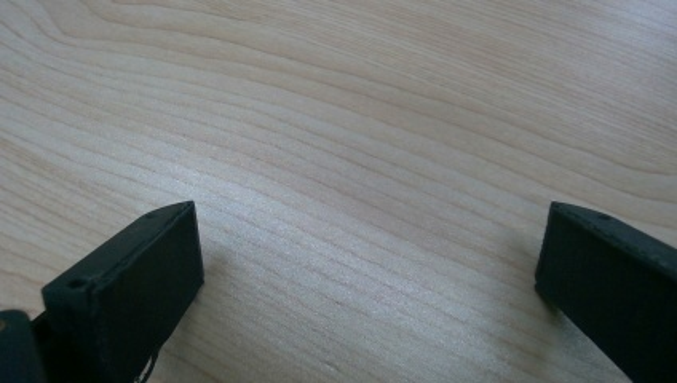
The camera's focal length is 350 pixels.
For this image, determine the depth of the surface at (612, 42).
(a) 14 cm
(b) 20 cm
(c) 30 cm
a

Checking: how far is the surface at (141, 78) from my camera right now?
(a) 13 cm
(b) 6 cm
a

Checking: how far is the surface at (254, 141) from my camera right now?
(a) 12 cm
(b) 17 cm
a

